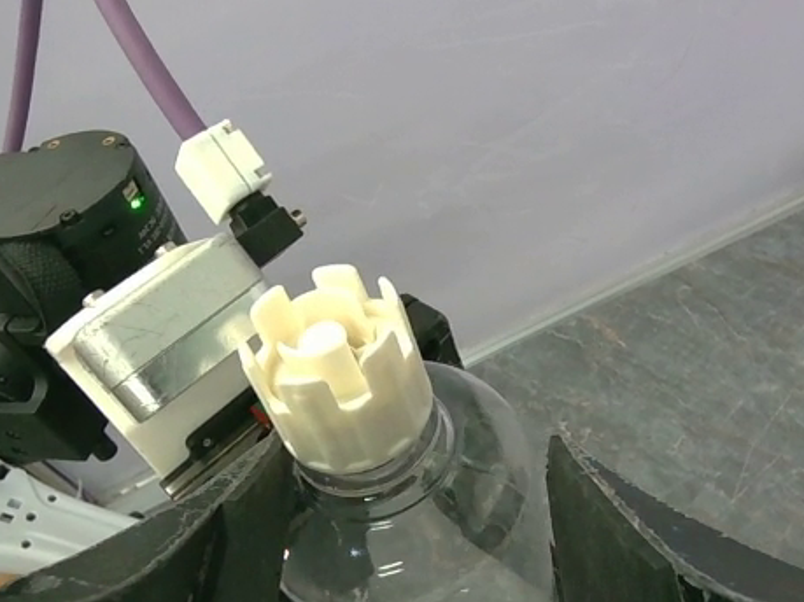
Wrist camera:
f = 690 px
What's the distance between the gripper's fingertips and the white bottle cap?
39 mm

